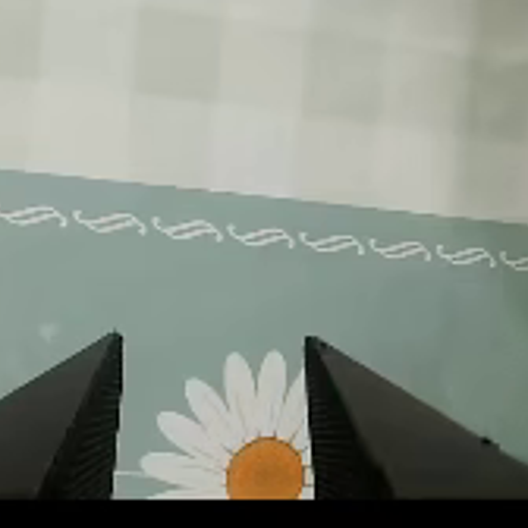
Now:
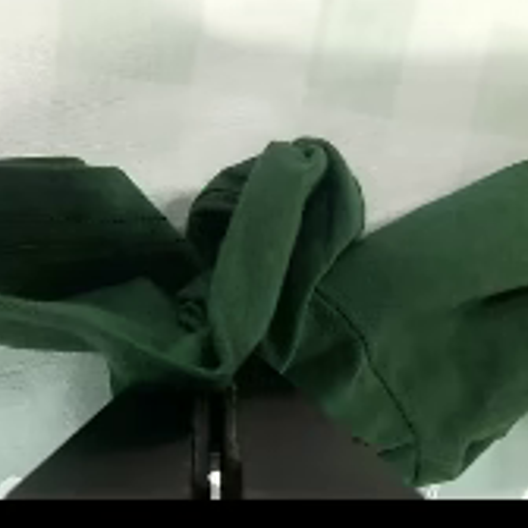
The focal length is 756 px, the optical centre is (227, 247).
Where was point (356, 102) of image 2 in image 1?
[496, 133]
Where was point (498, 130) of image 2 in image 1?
out of view
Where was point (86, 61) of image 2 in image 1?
[317, 111]
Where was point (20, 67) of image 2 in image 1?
[282, 116]
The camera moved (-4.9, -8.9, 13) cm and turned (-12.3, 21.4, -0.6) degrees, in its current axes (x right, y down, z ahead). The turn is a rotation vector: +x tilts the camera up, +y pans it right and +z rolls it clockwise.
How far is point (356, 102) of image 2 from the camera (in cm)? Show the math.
Match in image 1: (496, 133)
Lens distortion: small
Corrected for the turn = (496, 133) rotated by (12.3, -21.4, 0.6) degrees = (210, -29)
Shift in x = 210 - 356 = -146 px
Pixels from centre = 210 - 227 = -17 px
Depth = (focal length · move right - pixels from centre · move ahead) / shift = (756 · (-4.9) - (-17) · 13) / (-146) = (-3704.4 - (-221)) / (-146) = -3483.4 / (-146) = 23.9 cm
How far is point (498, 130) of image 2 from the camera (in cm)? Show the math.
Match in image 1: out of view, so can't triangulate
Depth ≈ 28.1 cm
